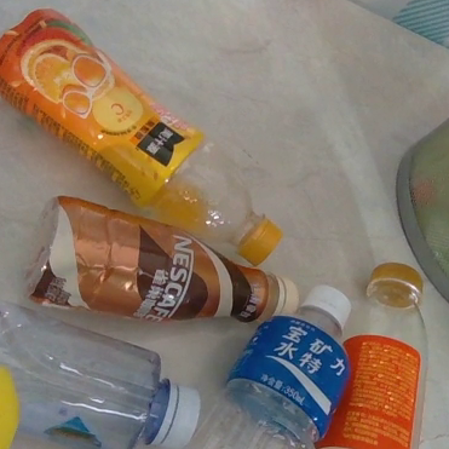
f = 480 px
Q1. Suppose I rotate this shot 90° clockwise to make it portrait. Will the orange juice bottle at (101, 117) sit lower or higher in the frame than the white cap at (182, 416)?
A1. higher

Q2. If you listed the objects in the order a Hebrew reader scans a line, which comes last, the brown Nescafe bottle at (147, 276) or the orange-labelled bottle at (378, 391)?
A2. the brown Nescafe bottle

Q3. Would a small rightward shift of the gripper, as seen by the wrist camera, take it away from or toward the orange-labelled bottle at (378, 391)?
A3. toward

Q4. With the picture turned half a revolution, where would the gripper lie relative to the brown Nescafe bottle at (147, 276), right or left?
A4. left

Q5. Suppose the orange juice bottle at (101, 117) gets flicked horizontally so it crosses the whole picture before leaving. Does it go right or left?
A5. right

